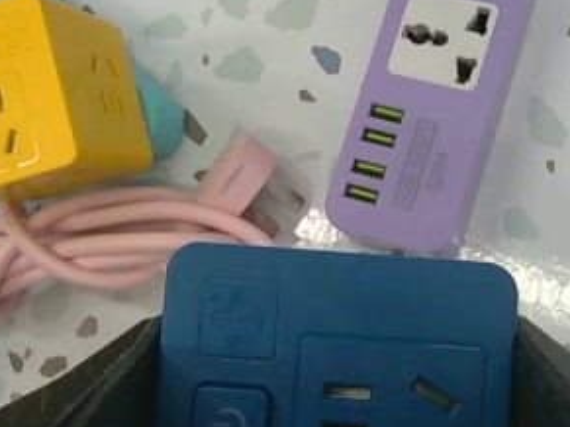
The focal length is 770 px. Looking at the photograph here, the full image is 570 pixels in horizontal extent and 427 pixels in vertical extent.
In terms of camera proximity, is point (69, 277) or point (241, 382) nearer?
point (241, 382)

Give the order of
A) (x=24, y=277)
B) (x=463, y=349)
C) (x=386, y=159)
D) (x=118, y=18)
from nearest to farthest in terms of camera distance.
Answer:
(x=463, y=349) → (x=386, y=159) → (x=24, y=277) → (x=118, y=18)

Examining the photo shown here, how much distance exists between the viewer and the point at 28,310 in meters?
0.347

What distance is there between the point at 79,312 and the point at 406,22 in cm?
18.4

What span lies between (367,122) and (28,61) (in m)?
0.118

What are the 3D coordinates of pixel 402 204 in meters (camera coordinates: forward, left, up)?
(0.275, -0.042, 0.003)

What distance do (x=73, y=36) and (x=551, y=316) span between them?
0.649ft

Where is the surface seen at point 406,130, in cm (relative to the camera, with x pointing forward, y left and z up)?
(28.0, -4.4, 3.0)

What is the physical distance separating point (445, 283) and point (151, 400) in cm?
5.3

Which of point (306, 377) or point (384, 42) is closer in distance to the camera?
point (306, 377)

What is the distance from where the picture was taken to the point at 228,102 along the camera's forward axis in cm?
33.8

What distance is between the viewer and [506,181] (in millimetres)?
295

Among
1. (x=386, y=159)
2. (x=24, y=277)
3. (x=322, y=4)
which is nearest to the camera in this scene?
(x=386, y=159)

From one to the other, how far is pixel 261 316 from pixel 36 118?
0.158m

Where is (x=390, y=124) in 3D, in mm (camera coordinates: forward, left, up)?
(282, -39, 32)

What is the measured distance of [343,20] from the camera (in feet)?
1.078

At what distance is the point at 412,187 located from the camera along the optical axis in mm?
275

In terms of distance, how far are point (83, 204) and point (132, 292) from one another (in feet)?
0.154

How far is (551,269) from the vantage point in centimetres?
28.4

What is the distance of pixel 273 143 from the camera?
32.8 cm

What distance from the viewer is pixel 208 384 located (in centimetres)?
12.5

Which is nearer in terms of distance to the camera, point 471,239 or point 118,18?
point 471,239

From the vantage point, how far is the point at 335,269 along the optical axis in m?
0.127
